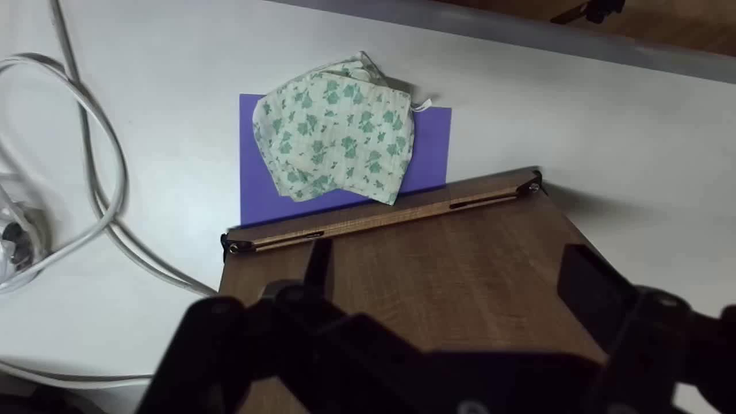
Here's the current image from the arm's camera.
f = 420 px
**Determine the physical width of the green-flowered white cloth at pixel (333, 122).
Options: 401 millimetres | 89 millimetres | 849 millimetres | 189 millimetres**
189 millimetres

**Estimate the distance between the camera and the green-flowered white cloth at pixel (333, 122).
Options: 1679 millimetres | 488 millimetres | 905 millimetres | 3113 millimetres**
488 millimetres

